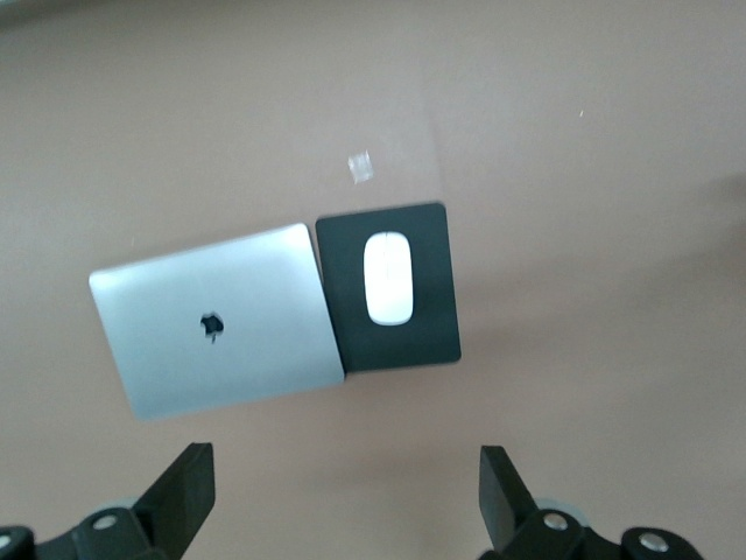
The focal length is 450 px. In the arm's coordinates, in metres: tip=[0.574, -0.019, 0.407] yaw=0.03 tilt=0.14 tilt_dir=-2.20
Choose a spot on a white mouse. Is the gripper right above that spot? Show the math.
White mouse: at (387, 257)
Where the gripper would land: (397, 269)
Offset right in the picture ≈ -0.013 m
Offset up in the picture ≈ 0.015 m
Picture right, in the arm's axes = (cos(yaw), sin(yaw)) = (cos(0.03), sin(0.03)) = (1.000, 0.030)
Picture up, in the arm's axes = (-sin(yaw), cos(yaw)) = (-0.030, 1.000)
Move = offset right × picture right + offset up × picture up = -0.013 × (1.000, 0.030) + 0.015 × (-0.030, 1.000) = (-0.013, 0.015) m
New position = tip + move = (0.574, -0.019) + (-0.013, 0.015) = (0.561, -0.004) m
Length of the move = √((-0.013)² + 0.015²) = 0.01985 m
Lined up (within 0.02 m)? 0.01985 < 0.02, so yes
